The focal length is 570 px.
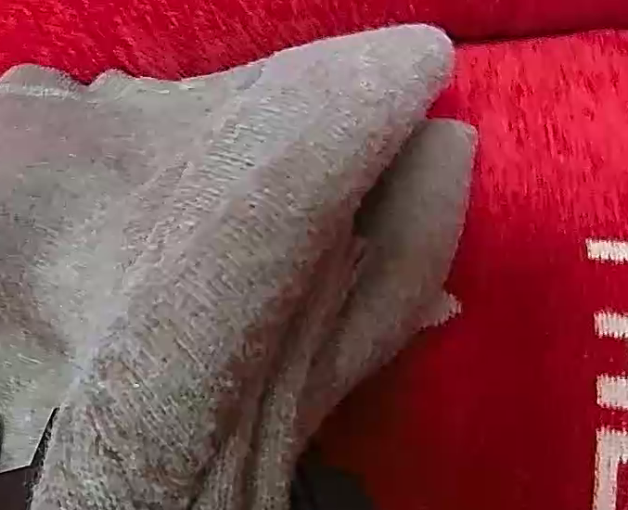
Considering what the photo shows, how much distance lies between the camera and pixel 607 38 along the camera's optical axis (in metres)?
0.24

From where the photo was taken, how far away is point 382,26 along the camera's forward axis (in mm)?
246

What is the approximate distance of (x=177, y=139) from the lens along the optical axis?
0.20m

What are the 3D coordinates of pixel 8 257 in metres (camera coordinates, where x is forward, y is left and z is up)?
(0.156, 0.092, 0.000)

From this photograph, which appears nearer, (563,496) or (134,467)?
(134,467)

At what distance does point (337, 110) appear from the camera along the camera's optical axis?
0.13m

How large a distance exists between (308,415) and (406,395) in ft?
0.18

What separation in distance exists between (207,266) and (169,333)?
0.050 ft

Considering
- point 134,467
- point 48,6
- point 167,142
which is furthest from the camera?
point 48,6

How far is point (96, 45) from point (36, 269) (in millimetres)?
145

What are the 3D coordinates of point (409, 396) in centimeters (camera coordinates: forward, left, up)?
(15.4, -2.7, -3.8)

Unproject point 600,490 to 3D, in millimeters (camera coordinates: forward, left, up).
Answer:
(120, -74, -55)

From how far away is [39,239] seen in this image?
0.16 m

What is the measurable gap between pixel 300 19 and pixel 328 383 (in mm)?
182

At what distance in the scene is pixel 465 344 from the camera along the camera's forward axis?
0.16 meters

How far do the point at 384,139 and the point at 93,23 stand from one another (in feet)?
0.59

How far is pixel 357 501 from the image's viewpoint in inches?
3.59

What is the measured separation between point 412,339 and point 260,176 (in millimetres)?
75

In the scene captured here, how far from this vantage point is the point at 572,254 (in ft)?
0.56

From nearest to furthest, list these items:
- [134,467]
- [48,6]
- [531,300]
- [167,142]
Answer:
1. [134,467]
2. [531,300]
3. [167,142]
4. [48,6]

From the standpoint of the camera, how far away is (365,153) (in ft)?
0.41

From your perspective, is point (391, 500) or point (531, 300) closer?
point (391, 500)

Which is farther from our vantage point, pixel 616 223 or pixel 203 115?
pixel 203 115
